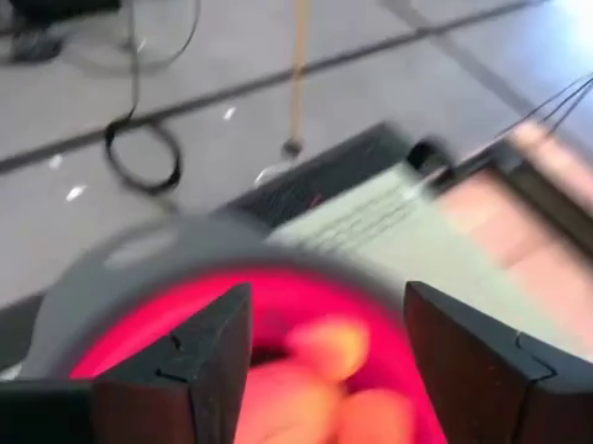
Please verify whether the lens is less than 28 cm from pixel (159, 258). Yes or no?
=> yes
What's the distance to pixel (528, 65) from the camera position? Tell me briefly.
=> The camera is separated from pixel (528, 65) by 251.2 cm.
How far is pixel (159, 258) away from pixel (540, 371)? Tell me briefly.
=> The distance separating pixel (159, 258) and pixel (540, 371) is roughly 15.3 cm.
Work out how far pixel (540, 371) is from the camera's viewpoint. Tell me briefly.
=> Pixel (540, 371) appears at a camera distance of 6.1 cm.
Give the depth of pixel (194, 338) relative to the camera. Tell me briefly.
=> Pixel (194, 338) lies at roughly 7.1 cm from the camera.
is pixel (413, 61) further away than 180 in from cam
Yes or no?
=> no
